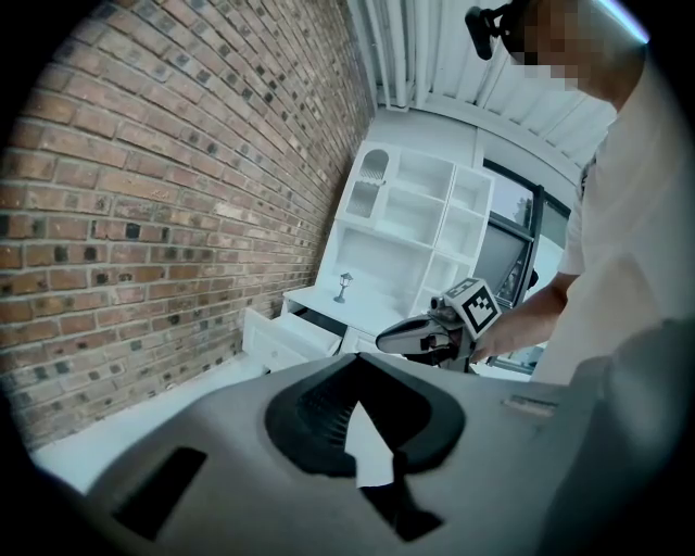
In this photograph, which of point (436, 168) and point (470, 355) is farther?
point (436, 168)

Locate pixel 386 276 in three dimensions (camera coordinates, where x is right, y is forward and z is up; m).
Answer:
(0.287, 1.341, 0.004)

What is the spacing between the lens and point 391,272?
4.355ft

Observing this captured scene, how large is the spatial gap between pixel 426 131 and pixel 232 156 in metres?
1.70

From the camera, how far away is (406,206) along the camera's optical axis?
47.95 inches

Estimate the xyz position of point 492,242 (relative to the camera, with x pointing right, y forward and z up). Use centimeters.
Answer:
(157.8, 148.5, 38.4)

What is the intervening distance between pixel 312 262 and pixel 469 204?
1376mm

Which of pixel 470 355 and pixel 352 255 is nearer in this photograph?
pixel 470 355

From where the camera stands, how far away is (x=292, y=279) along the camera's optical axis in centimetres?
112.2

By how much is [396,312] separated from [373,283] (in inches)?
12.71

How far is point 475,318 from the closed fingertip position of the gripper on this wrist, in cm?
18.8

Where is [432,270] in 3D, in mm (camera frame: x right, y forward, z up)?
(672, 1274, 49)

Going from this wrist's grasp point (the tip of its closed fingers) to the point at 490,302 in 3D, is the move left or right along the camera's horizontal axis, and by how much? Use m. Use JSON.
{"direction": "right", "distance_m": 0.198}

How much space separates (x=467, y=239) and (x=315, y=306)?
1.20m

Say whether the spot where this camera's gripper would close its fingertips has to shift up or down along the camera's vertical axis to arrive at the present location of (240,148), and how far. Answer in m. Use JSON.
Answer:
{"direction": "up", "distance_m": 0.515}

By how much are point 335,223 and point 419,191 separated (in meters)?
0.74

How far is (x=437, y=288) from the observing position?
4.179 feet

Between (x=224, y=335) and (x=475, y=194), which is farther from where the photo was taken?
(x=475, y=194)

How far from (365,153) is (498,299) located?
1999mm

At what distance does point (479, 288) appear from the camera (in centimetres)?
20.3

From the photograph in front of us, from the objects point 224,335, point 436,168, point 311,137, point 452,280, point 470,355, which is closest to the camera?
point 470,355

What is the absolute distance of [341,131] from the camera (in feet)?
3.10

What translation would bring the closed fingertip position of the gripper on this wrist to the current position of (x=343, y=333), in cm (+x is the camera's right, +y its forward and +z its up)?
(-5.1, 76.6, -26.2)

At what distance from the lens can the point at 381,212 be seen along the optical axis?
1091 mm

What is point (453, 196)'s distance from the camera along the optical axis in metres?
1.12

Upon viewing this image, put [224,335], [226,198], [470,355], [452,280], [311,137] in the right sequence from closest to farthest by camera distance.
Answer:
[470,355], [226,198], [224,335], [311,137], [452,280]

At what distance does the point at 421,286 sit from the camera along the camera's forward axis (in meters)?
1.02
